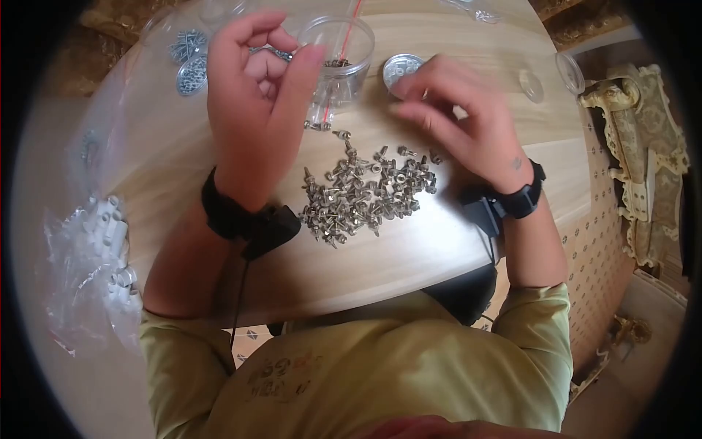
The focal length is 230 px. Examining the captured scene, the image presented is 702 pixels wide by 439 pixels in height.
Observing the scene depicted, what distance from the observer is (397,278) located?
28.2 cm

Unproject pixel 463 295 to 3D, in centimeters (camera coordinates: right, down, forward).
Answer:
(21.2, 13.4, 38.0)

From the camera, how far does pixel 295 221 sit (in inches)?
8.74

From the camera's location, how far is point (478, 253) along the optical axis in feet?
0.91

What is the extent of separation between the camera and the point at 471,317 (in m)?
0.41

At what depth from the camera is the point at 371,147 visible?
24.4cm

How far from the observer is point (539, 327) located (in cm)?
18.6

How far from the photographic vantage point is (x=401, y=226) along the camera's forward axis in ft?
0.87

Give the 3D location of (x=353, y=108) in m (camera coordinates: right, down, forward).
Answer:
(0.001, -0.132, 0.232)

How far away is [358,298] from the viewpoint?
0.29 meters

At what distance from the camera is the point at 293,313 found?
0.973 ft
